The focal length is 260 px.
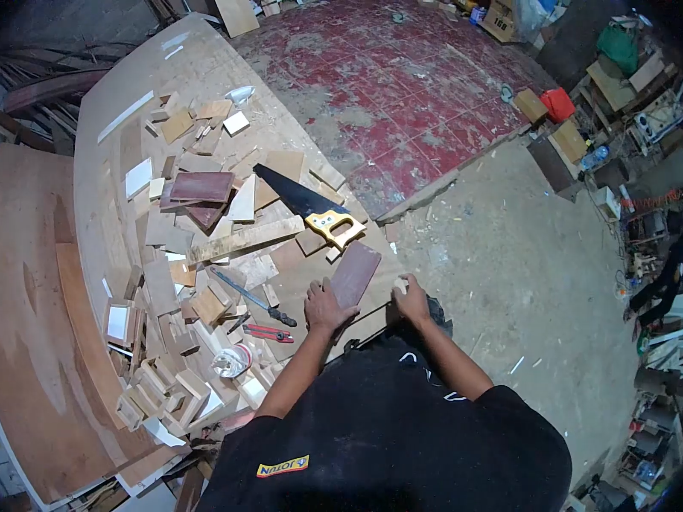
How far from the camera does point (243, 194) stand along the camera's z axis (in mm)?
776

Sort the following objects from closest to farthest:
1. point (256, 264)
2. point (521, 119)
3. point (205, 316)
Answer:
point (205, 316) → point (256, 264) → point (521, 119)

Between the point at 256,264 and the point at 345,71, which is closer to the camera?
the point at 256,264

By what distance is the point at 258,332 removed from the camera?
2.352 ft

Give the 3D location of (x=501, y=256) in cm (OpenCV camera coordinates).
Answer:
(107.2, -0.5, 153.1)

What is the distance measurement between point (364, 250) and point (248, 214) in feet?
1.21

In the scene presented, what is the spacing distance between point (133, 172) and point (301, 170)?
0.73 meters

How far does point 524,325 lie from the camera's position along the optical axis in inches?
57.21

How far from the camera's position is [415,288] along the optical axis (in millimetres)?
628

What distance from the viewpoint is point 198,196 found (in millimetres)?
725

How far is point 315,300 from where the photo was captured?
0.66 meters

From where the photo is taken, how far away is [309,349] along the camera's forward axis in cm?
53.1

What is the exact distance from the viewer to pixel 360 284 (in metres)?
0.71

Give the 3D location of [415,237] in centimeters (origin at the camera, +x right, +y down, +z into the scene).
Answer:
(43.7, -10.9, 150.5)

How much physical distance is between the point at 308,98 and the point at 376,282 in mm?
1414

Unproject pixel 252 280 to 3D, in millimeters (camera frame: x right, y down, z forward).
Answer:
(-266, 71, 752)

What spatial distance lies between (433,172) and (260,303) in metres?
1.25

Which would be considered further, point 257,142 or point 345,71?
point 345,71

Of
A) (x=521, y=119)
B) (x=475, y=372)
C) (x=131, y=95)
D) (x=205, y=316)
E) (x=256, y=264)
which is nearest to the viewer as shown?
(x=475, y=372)

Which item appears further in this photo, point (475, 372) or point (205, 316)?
point (205, 316)

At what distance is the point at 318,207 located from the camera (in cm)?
76.7

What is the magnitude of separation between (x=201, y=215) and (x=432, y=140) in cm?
140.0

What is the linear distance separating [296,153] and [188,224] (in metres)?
0.44
